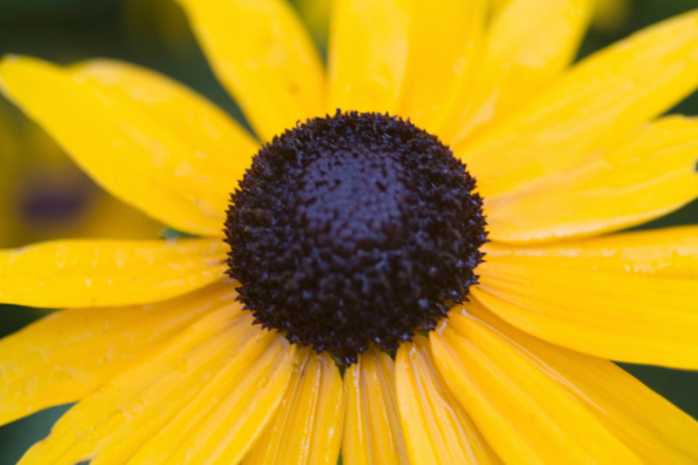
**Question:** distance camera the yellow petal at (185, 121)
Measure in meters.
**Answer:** 0.072 m

